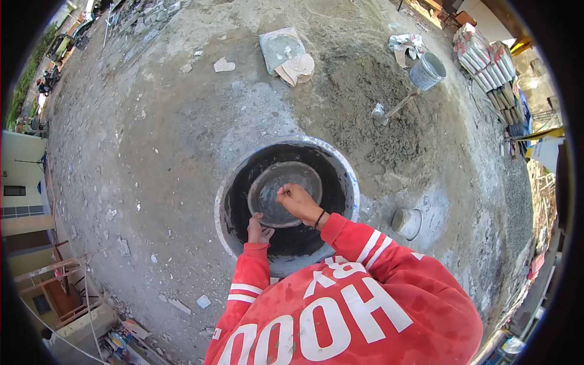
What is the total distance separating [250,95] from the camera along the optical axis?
154.0cm

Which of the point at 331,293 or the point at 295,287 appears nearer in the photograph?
the point at 331,293

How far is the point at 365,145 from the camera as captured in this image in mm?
1461

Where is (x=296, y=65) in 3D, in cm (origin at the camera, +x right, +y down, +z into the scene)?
(9.4, -107.4, 139.0)

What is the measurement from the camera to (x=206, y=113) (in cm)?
151.2

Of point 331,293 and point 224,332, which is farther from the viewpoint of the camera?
point 224,332

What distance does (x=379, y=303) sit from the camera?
0.195 metres

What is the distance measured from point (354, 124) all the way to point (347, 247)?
1.367m

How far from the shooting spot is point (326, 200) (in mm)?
943

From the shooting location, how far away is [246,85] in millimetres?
1542

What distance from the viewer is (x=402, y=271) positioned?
0.885 feet

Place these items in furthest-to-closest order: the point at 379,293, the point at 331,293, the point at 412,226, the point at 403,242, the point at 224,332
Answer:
the point at 403,242, the point at 412,226, the point at 224,332, the point at 331,293, the point at 379,293

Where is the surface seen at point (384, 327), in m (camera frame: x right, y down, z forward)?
(0.121, 0.171, 0.156)

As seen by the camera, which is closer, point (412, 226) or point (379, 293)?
point (379, 293)

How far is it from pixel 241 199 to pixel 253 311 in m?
0.694

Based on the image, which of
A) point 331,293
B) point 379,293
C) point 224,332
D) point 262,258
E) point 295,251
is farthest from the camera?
point 295,251

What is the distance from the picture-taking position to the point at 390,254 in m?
0.331

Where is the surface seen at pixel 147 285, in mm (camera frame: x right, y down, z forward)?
(-1733, 1231, 1627)

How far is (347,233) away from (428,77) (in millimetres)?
1934

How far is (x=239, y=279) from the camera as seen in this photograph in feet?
1.512

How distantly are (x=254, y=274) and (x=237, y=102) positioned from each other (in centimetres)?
150.6

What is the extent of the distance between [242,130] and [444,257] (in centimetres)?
259.0

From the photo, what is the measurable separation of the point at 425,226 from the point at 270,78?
2105mm
